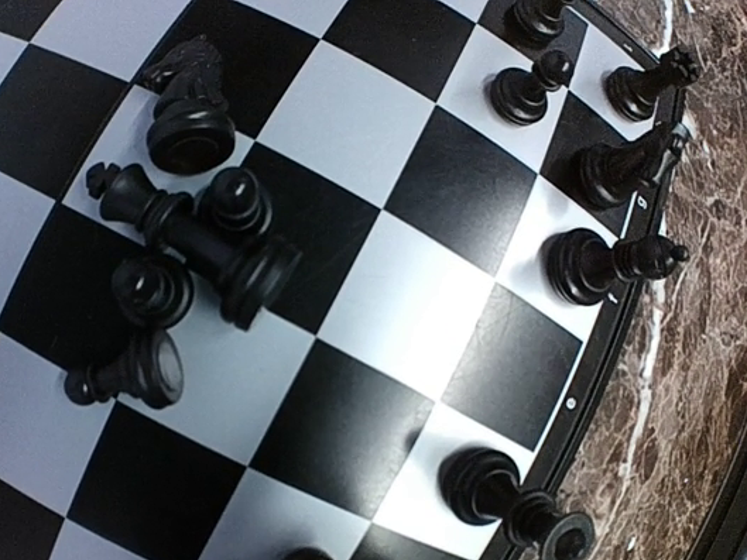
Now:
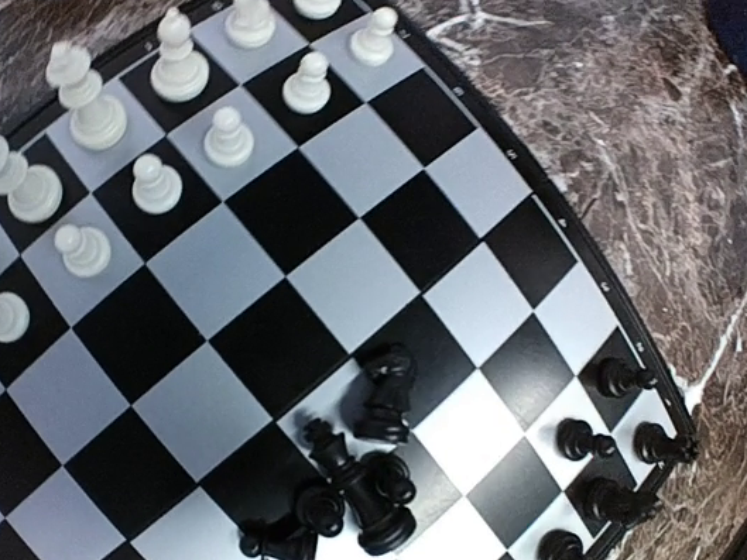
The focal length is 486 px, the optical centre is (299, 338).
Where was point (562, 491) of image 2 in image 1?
[537, 174]
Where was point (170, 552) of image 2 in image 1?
[1, 441]
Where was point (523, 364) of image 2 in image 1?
[386, 27]
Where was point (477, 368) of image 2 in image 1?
[321, 39]
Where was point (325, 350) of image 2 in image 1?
[97, 91]
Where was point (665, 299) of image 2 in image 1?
out of view
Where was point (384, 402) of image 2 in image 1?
[177, 95]
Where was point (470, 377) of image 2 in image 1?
[316, 50]
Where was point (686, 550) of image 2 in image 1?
[745, 258]
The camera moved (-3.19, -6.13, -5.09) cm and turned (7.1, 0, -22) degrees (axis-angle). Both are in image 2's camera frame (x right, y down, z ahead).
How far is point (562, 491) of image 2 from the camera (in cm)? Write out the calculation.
In image 1: (537, 174)
Lens distortion: too large to triangulate
Estimated depth ≈ 16.2 cm
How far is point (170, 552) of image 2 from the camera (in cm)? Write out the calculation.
In image 1: (1, 441)
Lens distortion: too large to triangulate
Estimated depth ≈ 14.4 cm
